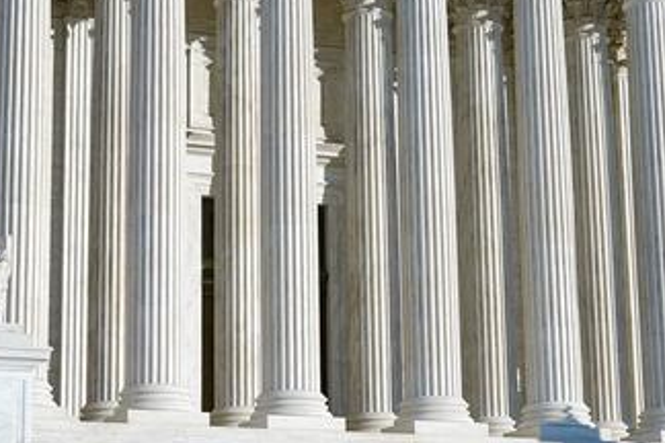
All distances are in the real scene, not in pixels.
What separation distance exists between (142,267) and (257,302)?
10.8ft

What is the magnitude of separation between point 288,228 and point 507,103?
10.5 m

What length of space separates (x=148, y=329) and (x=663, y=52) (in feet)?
46.1

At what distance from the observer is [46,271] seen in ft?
117

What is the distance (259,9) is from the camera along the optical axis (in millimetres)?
39885

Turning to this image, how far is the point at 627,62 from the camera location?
45.3m

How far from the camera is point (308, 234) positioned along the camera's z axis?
121ft

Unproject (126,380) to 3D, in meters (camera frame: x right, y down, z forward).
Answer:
(-3.99, 3.09, 35.30)

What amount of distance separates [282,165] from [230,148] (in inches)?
74.3

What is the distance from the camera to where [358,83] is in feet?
137

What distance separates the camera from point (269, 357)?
3626 centimetres

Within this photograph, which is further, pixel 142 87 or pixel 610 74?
pixel 610 74

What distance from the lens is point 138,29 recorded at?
36560mm

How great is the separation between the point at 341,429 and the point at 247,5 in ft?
33.7

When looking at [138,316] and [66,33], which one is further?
[66,33]

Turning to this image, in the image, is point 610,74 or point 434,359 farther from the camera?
point 610,74

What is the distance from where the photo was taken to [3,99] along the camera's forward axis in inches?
1374

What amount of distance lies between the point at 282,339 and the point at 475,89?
9489mm

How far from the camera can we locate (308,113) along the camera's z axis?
3753 centimetres

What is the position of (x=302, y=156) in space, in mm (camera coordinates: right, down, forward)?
(-604, -1314, 37153)

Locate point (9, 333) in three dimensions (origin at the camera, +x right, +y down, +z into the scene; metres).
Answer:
(-4.78, 1.67, 26.76)
